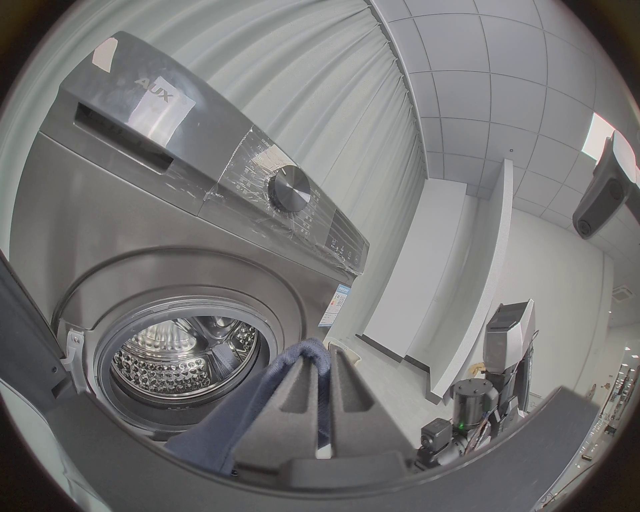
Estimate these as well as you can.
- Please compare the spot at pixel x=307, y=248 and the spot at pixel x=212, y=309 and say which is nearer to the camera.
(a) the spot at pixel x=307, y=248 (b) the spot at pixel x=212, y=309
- (b) the spot at pixel x=212, y=309
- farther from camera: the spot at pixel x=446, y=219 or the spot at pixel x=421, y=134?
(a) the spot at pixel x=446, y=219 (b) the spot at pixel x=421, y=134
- (a) the spot at pixel x=446, y=219
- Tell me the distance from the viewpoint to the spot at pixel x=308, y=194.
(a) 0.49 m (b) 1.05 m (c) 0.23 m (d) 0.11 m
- (c) 0.23 m
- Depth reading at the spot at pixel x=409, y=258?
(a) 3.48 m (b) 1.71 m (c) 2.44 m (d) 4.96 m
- (c) 2.44 m
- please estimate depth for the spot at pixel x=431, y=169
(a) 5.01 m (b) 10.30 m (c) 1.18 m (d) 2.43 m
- (d) 2.43 m
